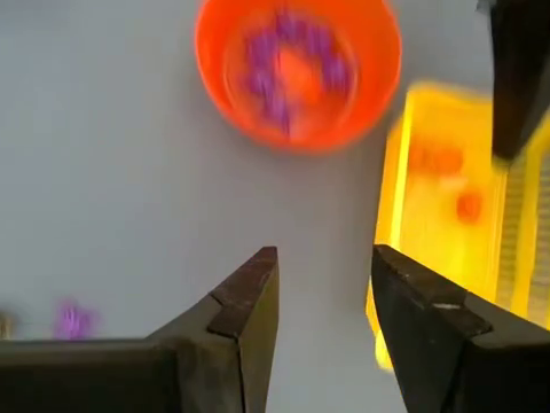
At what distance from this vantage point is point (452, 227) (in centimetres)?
25.4

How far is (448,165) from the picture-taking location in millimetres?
255

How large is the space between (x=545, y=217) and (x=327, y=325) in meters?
0.15

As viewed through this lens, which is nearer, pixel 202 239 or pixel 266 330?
pixel 266 330

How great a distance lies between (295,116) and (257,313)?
19.2 cm

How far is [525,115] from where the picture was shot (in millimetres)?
163

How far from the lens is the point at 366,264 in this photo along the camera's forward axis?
0.817ft

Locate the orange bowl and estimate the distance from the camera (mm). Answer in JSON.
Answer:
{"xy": [298, 69], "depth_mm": 247}

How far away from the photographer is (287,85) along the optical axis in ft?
0.81

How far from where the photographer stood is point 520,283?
233 mm

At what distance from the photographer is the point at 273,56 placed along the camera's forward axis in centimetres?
24.5

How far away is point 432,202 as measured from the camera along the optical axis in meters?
0.25

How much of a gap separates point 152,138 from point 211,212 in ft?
0.20

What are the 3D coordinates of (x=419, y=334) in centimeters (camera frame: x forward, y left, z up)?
(7.4, -2.9, -2.6)

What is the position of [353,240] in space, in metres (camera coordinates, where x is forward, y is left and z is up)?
(0.249, -0.053, -0.023)

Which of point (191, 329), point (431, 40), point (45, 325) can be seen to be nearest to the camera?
point (191, 329)

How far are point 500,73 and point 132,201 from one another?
21.4 centimetres

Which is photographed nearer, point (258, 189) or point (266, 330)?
point (266, 330)
